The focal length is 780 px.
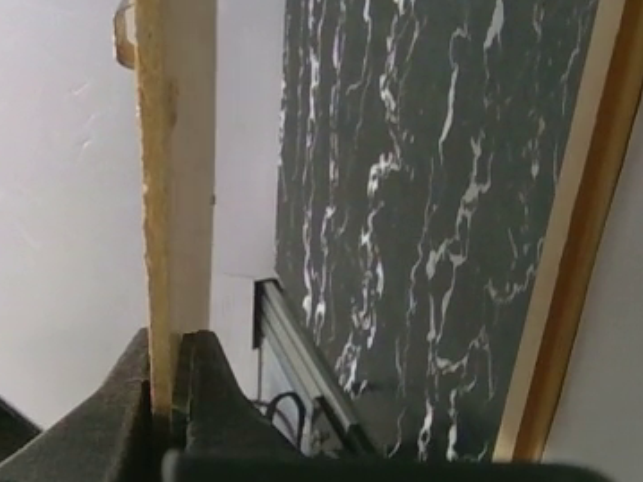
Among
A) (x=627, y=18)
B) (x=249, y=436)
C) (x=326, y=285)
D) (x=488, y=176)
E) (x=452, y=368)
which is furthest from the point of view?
(x=326, y=285)

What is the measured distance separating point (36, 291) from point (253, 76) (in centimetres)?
34.4

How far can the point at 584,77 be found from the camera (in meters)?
0.340

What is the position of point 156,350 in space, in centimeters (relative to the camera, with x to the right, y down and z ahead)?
(-2.3, 1.5, 10.6)

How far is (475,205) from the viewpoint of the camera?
1.530ft

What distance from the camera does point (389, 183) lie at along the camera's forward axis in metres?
0.579

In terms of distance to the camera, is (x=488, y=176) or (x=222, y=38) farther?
(x=222, y=38)

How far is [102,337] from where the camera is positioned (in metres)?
0.907

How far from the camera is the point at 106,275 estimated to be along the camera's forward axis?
875mm

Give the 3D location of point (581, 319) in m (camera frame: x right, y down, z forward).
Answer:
(0.119, 0.037, 0.380)

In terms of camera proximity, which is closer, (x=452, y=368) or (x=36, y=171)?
(x=452, y=368)

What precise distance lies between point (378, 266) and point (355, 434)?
0.549 feet

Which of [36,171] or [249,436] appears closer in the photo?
[249,436]

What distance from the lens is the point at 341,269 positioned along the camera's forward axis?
685 millimetres

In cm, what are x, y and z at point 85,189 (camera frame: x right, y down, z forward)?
(-25.9, -5.7, 82.5)

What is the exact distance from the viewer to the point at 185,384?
107mm

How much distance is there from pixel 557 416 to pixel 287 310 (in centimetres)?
48.8

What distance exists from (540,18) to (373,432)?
0.372 meters

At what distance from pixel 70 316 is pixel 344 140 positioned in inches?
16.61

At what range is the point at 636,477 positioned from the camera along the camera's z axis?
13.80 inches

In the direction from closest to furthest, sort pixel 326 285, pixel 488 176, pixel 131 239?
pixel 488 176 < pixel 326 285 < pixel 131 239

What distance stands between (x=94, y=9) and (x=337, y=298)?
14.68 inches

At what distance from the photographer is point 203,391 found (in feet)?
0.342
